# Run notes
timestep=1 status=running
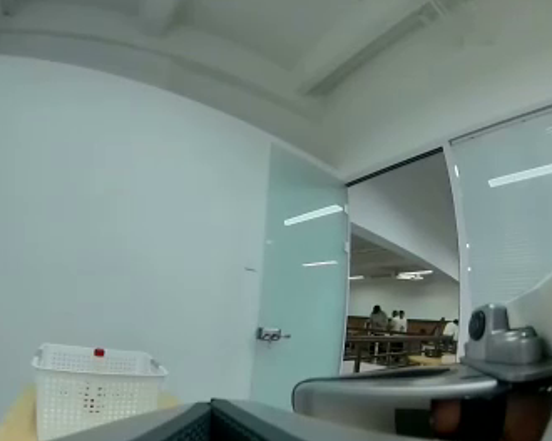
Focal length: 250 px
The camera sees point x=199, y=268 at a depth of 144cm.
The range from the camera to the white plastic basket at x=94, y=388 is 40cm.
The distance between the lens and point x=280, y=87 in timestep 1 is 264cm.
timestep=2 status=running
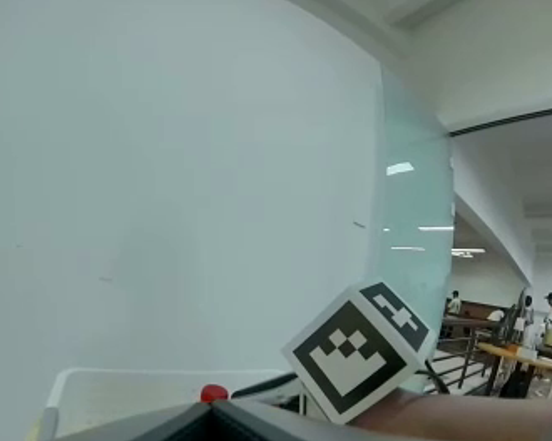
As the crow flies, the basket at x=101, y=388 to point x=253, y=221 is 77cm.
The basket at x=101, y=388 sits 22cm from the camera.
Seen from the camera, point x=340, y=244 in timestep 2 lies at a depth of 119cm.
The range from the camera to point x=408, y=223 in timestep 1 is 391cm.
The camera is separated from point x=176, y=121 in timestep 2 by 83cm.
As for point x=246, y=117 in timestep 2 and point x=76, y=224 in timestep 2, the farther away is point x=246, y=117 in timestep 2.
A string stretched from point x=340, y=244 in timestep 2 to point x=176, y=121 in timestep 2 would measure 86cm.
